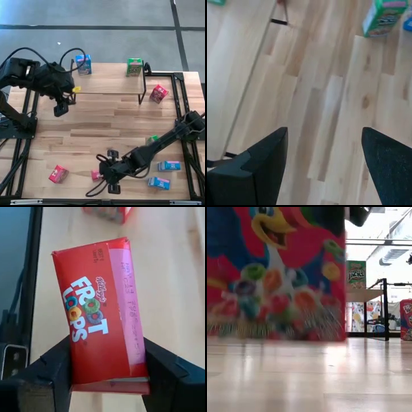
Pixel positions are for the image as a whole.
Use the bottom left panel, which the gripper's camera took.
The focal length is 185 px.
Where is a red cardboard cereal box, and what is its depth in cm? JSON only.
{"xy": [100, 309], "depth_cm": 8.2}
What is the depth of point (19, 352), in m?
0.218
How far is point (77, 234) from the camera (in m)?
0.279
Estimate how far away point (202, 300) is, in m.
0.222
